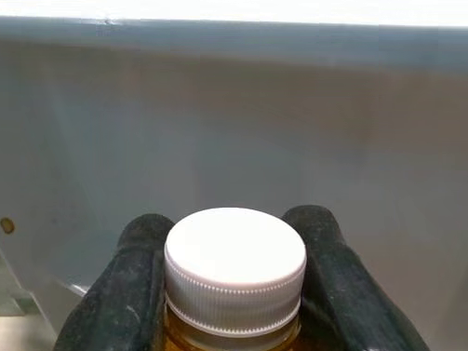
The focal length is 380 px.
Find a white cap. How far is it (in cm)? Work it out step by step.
Position in the image: (236, 267)
Edge pixels: (165, 273), (303, 273)
Size in the image = 303 - 165 = 138 px
Real size ≈ 2.6 cm
Depth = focal length × real size / size in the image = 380 × 2.6 / 138 = 7.2 cm
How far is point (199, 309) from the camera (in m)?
0.07
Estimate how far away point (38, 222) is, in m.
0.31
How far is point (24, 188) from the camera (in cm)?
29.3
